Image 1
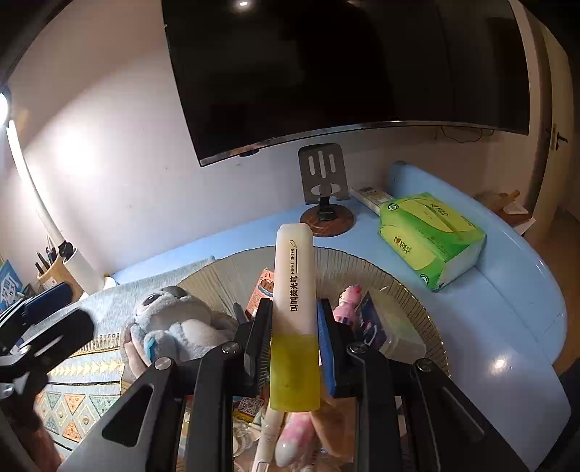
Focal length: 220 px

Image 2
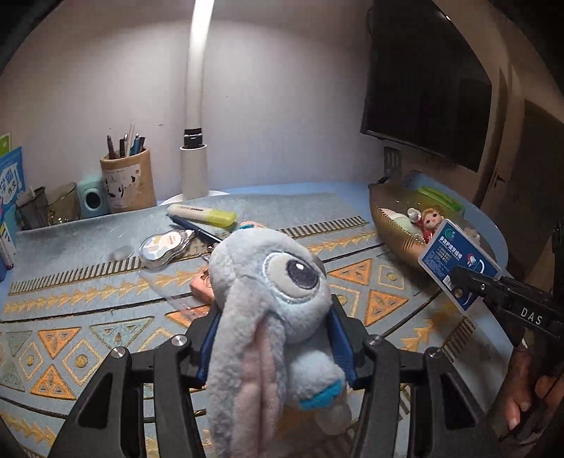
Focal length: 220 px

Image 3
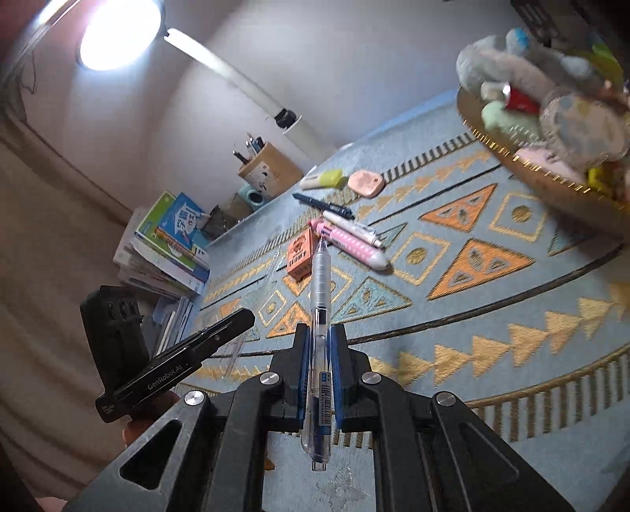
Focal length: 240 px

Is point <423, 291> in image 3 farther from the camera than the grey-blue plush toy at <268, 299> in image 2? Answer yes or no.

Yes

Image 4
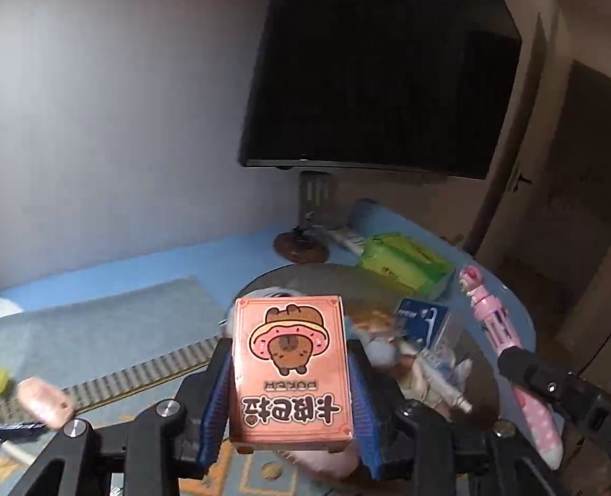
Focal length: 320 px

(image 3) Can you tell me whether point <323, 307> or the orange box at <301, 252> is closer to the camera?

Point <323, 307>

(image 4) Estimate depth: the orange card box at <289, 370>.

About 4.0 inches

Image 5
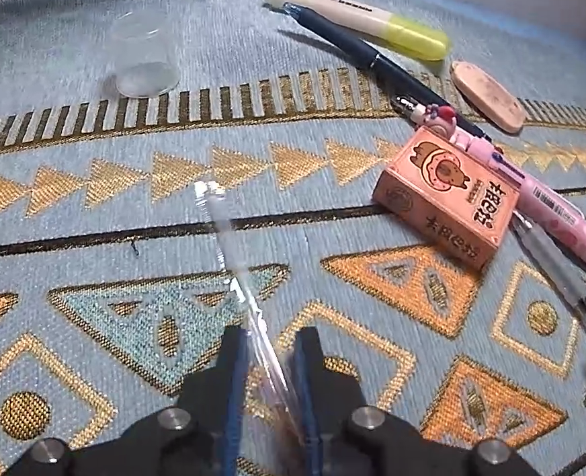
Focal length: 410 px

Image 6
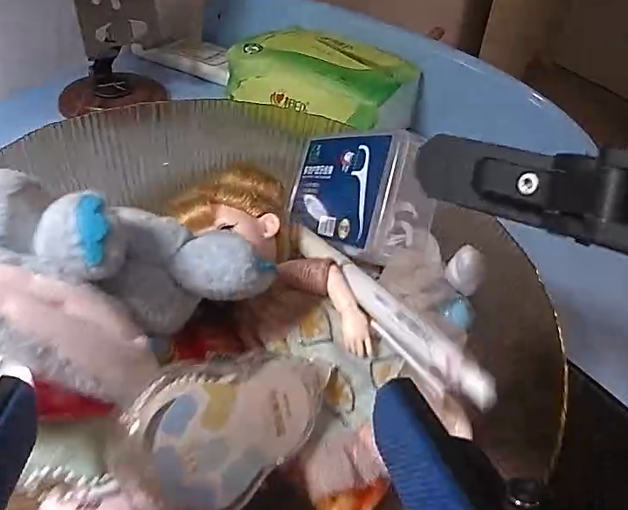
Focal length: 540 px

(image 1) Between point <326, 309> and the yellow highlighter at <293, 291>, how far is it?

About 0.8 inches

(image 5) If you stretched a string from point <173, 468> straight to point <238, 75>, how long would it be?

About 7.3 inches

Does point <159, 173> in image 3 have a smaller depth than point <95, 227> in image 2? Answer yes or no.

No

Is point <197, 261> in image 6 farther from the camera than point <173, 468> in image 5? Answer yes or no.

Yes

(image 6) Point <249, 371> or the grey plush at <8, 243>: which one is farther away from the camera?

Point <249, 371>

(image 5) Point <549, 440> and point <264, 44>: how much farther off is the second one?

About 3.4 inches

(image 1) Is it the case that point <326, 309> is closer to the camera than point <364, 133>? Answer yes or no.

Yes

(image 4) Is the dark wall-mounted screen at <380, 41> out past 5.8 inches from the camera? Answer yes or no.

Yes

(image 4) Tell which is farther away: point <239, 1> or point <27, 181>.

Point <239, 1>

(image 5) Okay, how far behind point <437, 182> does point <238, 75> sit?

About 1.9 inches

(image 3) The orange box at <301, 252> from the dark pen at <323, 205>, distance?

About 3.1 inches

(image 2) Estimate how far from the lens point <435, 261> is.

About 6.9 inches

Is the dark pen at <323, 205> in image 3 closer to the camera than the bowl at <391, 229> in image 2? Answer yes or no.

No

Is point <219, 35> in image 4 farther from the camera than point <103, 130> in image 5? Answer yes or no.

Yes

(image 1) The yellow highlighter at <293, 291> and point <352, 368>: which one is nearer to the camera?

Point <352, 368>

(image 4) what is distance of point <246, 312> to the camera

About 4.6 inches

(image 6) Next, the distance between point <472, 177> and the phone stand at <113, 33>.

About 12.5 inches

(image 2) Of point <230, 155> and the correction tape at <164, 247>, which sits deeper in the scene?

Point <230, 155>

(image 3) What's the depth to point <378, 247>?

About 9.1 inches

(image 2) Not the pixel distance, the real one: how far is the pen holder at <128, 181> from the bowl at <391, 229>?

About 15.1 inches

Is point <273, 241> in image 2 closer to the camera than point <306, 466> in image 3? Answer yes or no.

Yes

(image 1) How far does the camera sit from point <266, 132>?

About 9.1 inches

